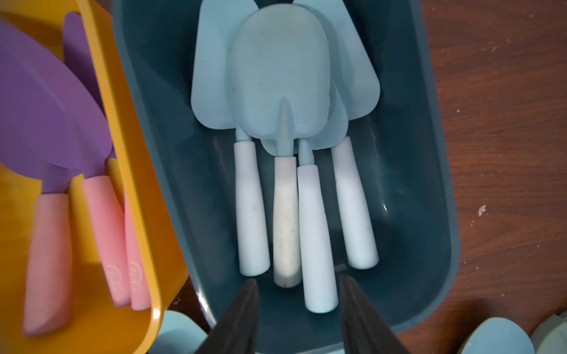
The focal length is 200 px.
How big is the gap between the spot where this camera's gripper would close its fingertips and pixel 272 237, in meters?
0.082

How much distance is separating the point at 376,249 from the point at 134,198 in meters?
0.191

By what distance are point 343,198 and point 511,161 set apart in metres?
0.181

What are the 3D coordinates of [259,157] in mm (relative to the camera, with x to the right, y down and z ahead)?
(-24, -16, 178)

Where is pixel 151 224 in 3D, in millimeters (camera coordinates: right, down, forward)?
(-89, 29, 130)

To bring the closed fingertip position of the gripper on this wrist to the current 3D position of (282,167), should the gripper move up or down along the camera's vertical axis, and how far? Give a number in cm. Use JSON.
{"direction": "up", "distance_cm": 5.8}

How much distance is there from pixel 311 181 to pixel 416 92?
9.0 centimetres

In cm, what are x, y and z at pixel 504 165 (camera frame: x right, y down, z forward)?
(21.5, -1.0, 19.6)

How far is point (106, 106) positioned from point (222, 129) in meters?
0.077

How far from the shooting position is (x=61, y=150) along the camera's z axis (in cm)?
15.9

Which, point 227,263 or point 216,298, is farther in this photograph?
point 227,263

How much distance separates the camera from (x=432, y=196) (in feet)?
0.454

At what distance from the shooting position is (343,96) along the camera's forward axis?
16.2 cm

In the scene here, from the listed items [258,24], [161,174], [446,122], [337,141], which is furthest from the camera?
[446,122]

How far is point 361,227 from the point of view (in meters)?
0.161

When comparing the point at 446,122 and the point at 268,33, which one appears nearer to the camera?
the point at 268,33

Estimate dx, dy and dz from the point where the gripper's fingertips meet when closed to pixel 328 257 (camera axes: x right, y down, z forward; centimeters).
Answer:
(3.1, 0.6, 5.4)

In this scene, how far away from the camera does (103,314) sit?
0.551ft

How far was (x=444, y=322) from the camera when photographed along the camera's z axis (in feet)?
0.663

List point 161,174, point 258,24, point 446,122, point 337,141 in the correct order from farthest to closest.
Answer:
1. point 446,122
2. point 337,141
3. point 258,24
4. point 161,174

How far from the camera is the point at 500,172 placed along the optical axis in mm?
196

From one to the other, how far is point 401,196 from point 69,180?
0.963 ft

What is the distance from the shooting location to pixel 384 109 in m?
0.167

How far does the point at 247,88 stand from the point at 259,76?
0.012m

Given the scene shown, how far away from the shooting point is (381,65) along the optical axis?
159 millimetres

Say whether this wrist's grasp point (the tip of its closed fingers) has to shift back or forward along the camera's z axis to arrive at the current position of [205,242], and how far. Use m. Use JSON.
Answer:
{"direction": "forward", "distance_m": 0.036}

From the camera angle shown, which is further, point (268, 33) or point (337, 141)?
point (337, 141)
